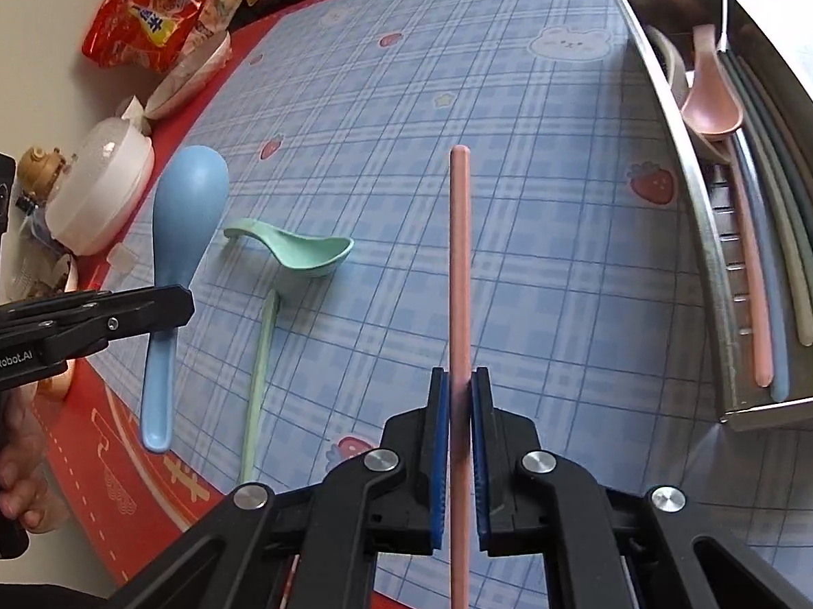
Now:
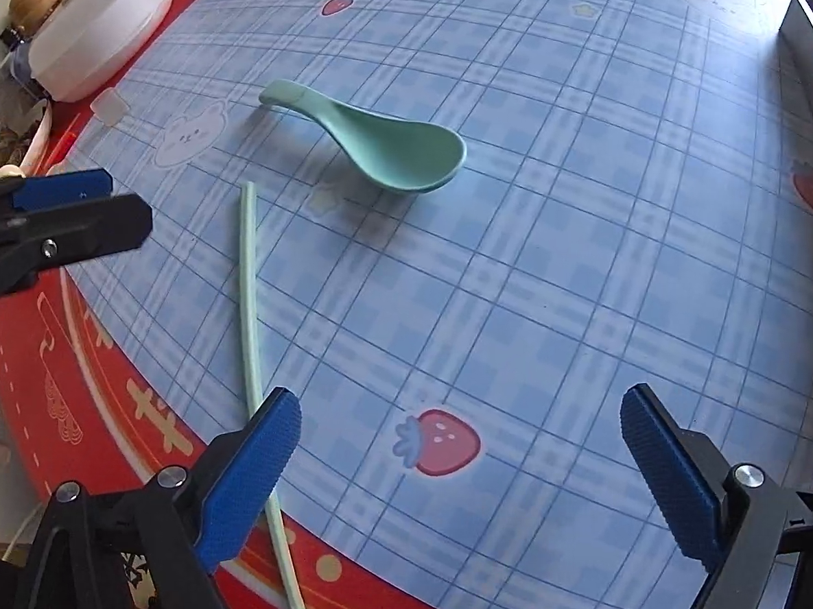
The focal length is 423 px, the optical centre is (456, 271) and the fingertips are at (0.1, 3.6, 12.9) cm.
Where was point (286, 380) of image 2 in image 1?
[260, 434]
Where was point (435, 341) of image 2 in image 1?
[343, 390]
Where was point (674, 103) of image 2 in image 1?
[512, 158]
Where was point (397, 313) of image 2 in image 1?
[321, 376]
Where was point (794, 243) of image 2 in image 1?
[630, 242]
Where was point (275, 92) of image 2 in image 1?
[234, 225]
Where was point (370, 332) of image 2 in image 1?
[305, 392]
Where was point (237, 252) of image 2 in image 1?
[224, 353]
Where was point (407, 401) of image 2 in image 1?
[331, 434]
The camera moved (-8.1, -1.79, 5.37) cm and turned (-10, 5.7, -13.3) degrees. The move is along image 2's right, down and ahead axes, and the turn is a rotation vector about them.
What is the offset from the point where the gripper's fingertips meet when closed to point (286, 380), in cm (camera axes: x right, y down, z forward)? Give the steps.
Match in image 1: (260, 434)
Lens distortion: too large to triangulate
Depth ≈ 16.0 cm
Right of the camera ≈ -7.0 cm
Down from the camera ≈ 4.5 cm
From the fingertips = (right, down, depth) - fingertips = (-7.0, 4.5, 16.0) - (0.1, 3.6, 12.9) = (-7.1, 0.9, 3.1) cm
Between the fingers? no
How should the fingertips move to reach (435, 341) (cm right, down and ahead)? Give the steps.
Match in image 1: (343, 390)
Lens distortion: small
Without the rotation = (343, 390) rotated by (10, -5.7, 13.3) degrees = (284, 283)
Shift in x = 284 - 435 = -151 px
Pixels from centre = 284 - 456 = -172 px
Depth = (focal length · move right - pixels from centre · move ahead) / shift = (423 · (-8.1) - (-172) · 5.37) / (-151) = (-3426.3 - (-923.64)) / (-151) = -2502.66 / (-151) = 16.6 cm
Right of the camera = (x - centre x) · depth / focal length = (435 - 456) · 16.6 / 423 = -0.8 cm
Down from the camera = (y - centre y) · depth / focal length = (341 - 271) · 16.6 / 423 = 2.7 cm
From the fingertips = (right, down, depth) - fingertips = (-0.8, 2.7, 16.6) - (0.1, 3.6, 12.9) = (-0.9, -0.9, 3.7) cm
Between the fingers? no
